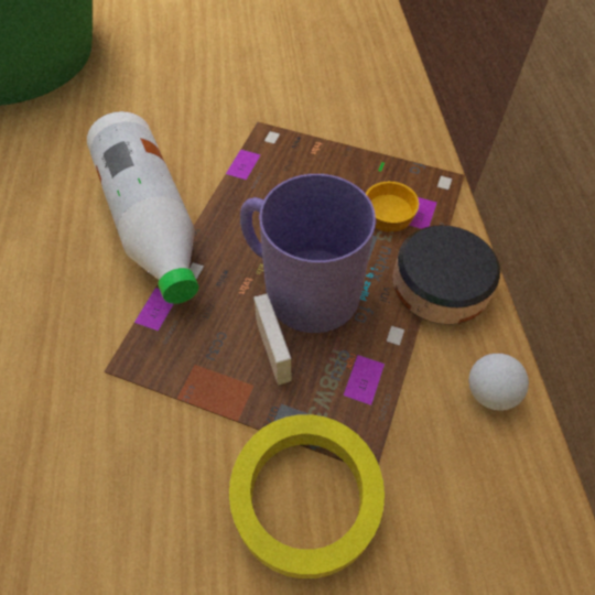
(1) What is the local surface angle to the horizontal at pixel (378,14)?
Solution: 0°
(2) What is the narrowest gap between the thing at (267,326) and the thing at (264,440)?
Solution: 36 mm
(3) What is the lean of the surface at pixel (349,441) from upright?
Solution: 90°
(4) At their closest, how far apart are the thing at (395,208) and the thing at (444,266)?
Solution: 23 mm
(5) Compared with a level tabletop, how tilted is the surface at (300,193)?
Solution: 90°
